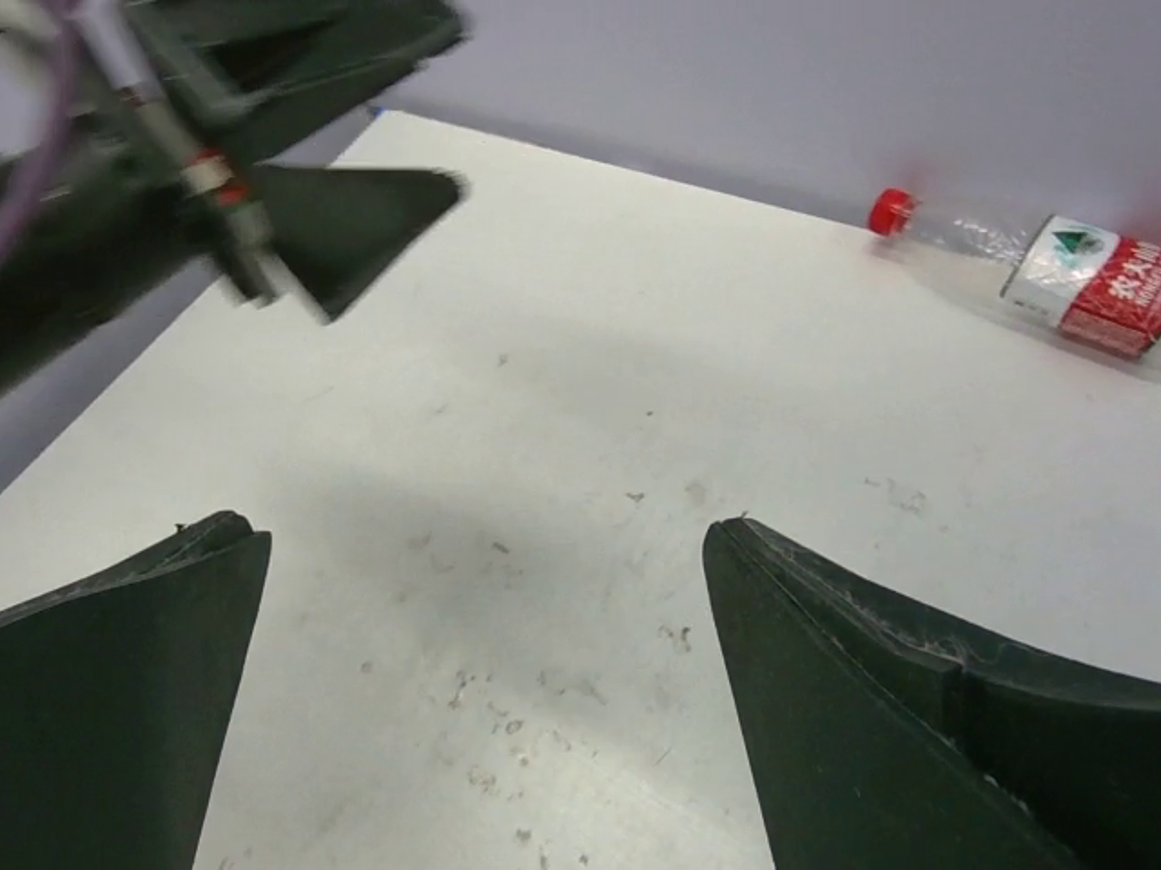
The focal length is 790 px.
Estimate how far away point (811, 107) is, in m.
0.547
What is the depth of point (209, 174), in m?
0.220
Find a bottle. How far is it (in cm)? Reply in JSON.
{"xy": [1056, 276], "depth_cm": 47.2}
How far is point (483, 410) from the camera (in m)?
0.570
